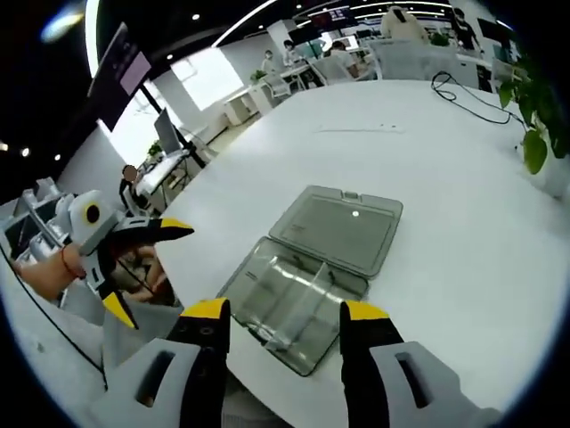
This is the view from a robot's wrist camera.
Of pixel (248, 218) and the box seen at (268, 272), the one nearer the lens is the box seen at (268, 272).
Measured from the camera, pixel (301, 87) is 296.8 centimetres away.
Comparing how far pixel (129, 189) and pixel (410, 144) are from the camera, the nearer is pixel (410, 144).
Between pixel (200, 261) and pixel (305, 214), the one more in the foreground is pixel (305, 214).
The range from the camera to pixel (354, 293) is 20.2 centimetres.
